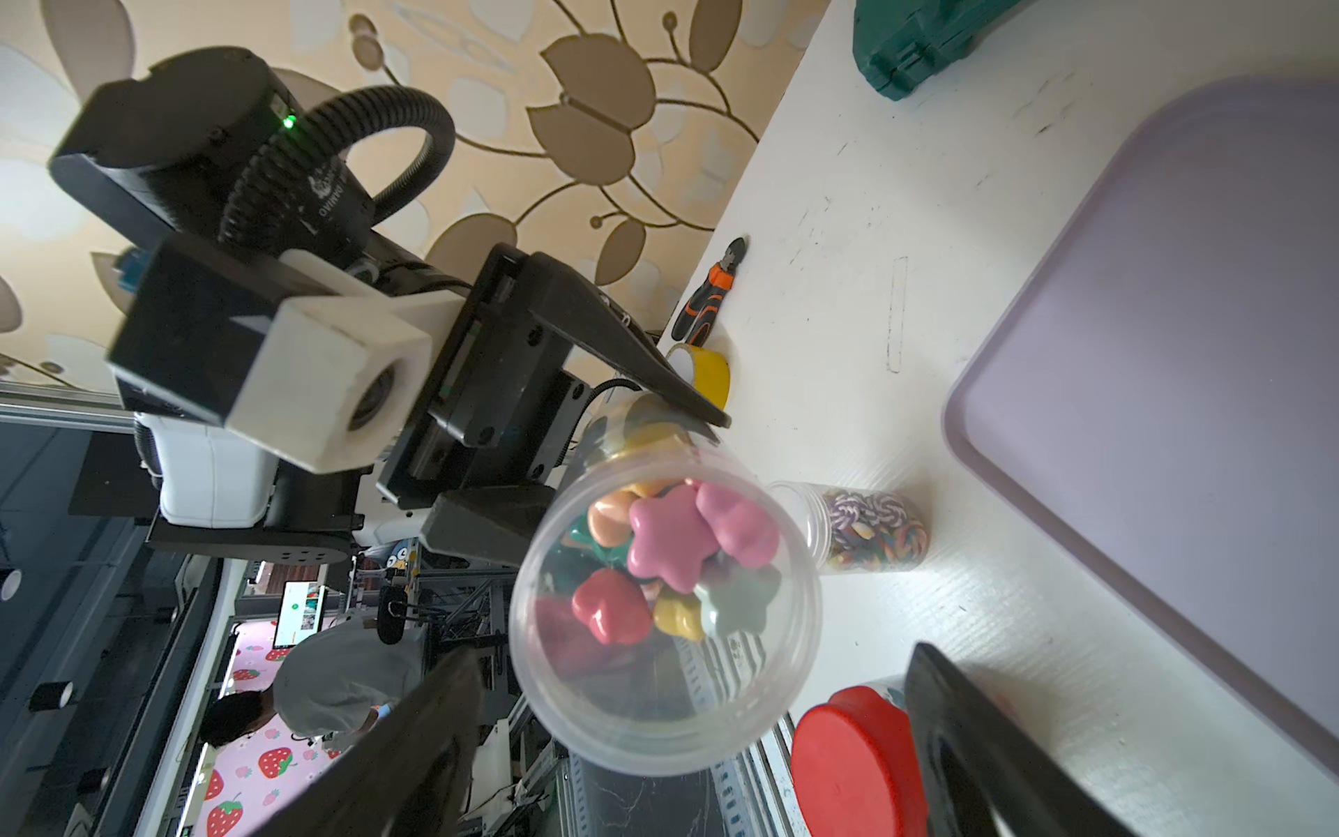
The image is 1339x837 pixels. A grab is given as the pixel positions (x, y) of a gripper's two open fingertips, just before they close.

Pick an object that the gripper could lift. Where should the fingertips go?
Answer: [[970, 310], [1068, 321]]

